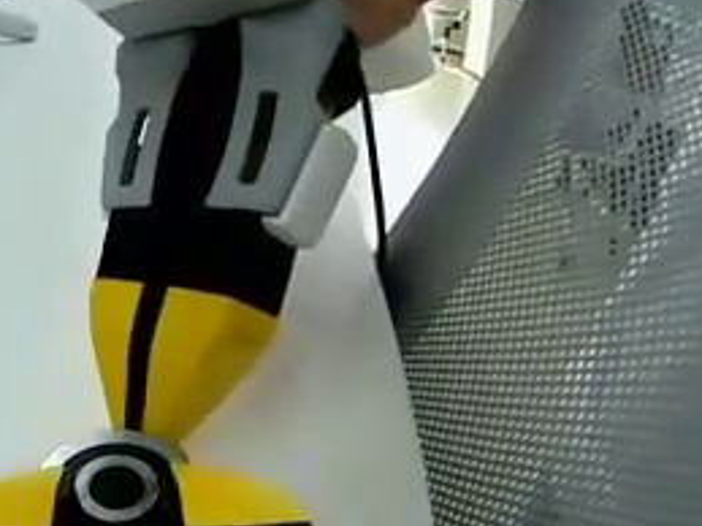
whether the point at [39, 107] is farther from the viewer than the point at [280, 52]
=> Yes.
Need the closer of the point at [23, 33] and the point at [502, 511] to the camera.
=> The point at [502, 511].
Please determine how far apart the point at [39, 107] and the point at [502, 511] are.
=> 408 mm.
